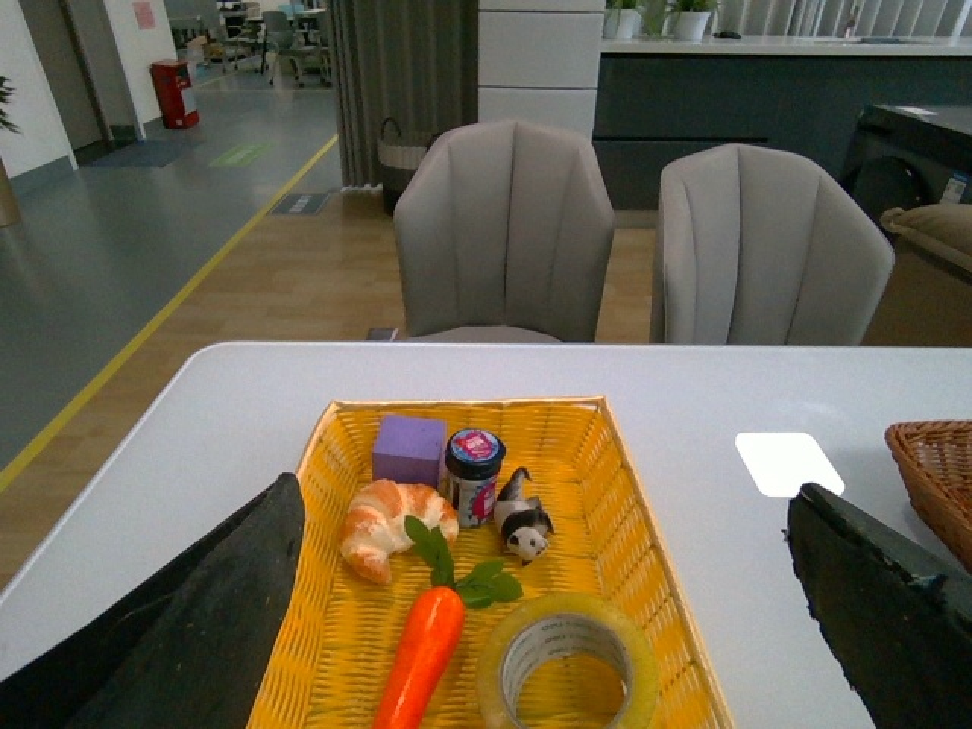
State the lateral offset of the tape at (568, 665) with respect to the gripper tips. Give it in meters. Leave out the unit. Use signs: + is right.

0.051

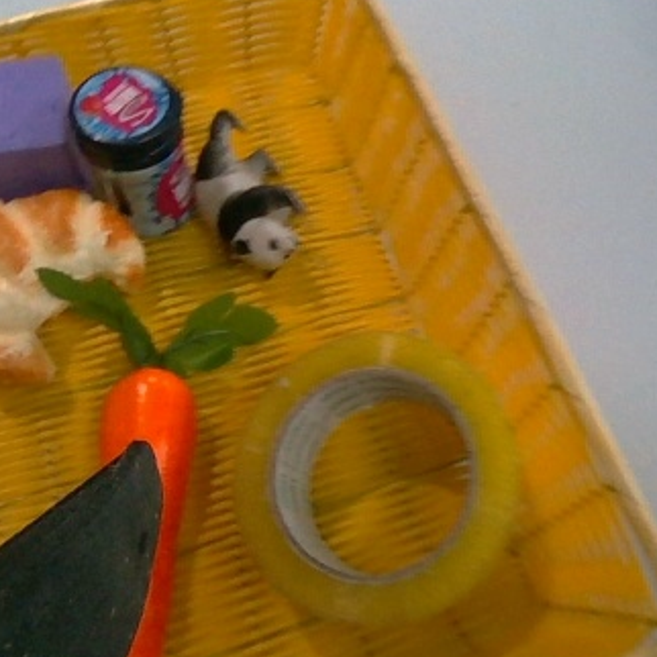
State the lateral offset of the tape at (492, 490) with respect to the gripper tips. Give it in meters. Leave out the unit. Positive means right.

0.023

